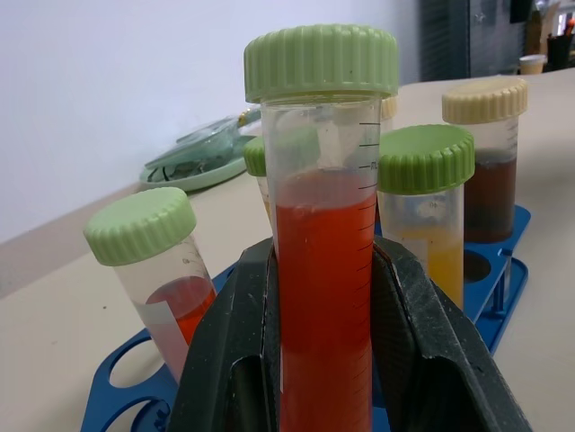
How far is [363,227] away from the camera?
3.05 inches

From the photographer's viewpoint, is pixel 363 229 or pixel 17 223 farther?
pixel 17 223

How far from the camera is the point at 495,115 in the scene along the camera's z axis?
149 mm

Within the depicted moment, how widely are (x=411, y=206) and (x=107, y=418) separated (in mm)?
139

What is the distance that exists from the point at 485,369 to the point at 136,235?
0.308 feet

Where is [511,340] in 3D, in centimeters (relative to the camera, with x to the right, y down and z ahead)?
(11.1, 6.1, 17.1)

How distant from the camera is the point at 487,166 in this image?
16.0 centimetres

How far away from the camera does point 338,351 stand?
8.3 centimetres

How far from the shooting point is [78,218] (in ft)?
1.626

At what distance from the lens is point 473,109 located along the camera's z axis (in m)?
0.152

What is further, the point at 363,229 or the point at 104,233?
the point at 104,233

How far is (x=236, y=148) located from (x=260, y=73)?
0.492 m

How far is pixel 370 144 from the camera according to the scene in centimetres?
7.6

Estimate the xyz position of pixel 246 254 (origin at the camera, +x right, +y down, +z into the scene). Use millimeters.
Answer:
(-9, 9, 86)

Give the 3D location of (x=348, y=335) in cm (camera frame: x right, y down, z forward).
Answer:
(1.5, 2.8, 8.2)

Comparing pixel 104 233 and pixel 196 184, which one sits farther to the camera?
pixel 196 184

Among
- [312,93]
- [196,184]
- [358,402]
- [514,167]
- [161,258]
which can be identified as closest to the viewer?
[312,93]

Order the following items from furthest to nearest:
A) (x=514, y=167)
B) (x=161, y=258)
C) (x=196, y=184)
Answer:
1. (x=196, y=184)
2. (x=514, y=167)
3. (x=161, y=258)

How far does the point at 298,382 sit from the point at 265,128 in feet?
0.207

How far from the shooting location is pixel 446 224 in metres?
0.114

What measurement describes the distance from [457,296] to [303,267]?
0.083 metres

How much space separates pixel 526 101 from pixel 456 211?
7.7 cm

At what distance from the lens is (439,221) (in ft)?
0.373
